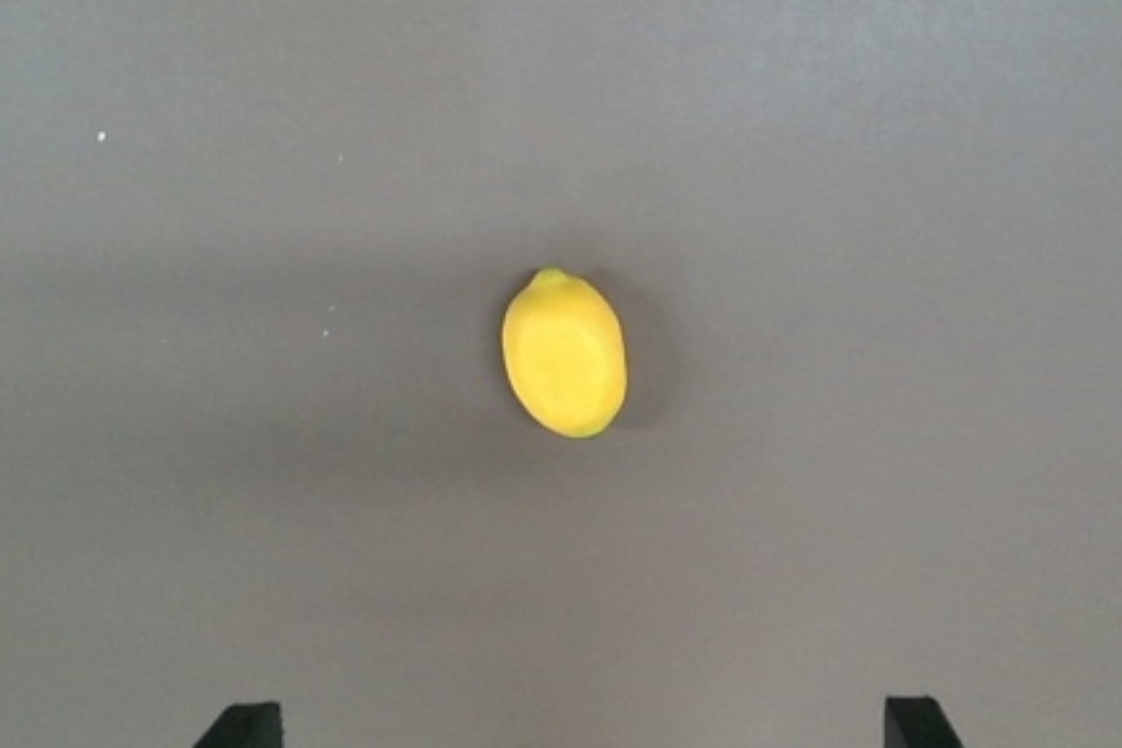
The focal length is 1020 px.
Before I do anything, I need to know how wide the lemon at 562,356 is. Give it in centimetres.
Around 6.5 cm.
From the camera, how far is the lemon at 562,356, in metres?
Around 0.515 m.
